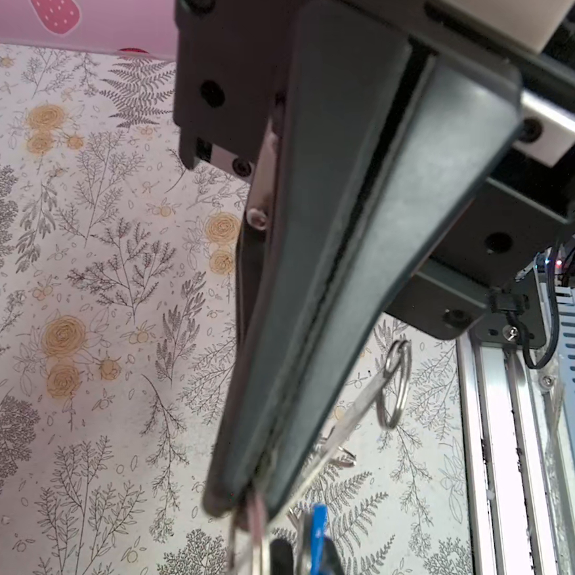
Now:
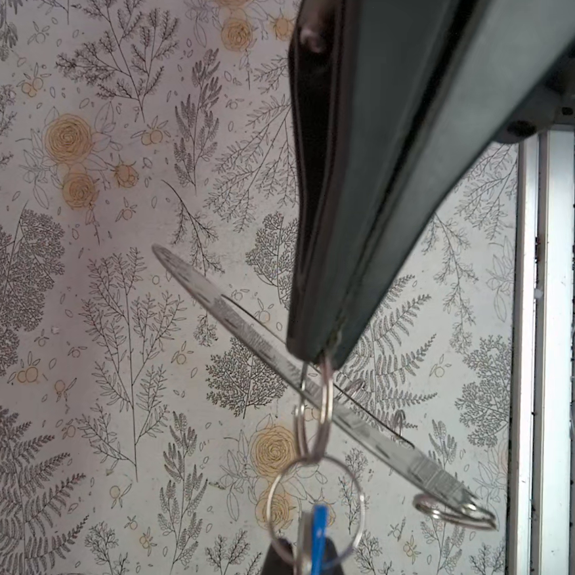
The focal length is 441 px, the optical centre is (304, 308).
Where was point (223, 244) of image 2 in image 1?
[190, 435]
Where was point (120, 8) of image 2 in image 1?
[129, 239]
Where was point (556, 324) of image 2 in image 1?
[511, 527]
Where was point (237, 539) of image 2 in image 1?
out of view
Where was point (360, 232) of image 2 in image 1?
moved
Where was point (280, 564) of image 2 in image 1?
on the gripper
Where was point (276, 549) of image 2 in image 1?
on the gripper
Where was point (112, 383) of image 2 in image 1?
out of view
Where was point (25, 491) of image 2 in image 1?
out of view
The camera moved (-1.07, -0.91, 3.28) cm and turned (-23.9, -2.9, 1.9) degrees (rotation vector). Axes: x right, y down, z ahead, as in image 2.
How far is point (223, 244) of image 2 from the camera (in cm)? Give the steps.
Match in image 1: (190, 435)
Lens distortion: small, but non-square pixels can throw off triangulation
Estimated depth ≈ 35.5 cm
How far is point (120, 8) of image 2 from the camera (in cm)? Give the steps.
Match in image 1: (129, 239)
Lens distortion: small, but non-square pixels can throw off triangulation
Estimated depth ≈ 36.9 cm
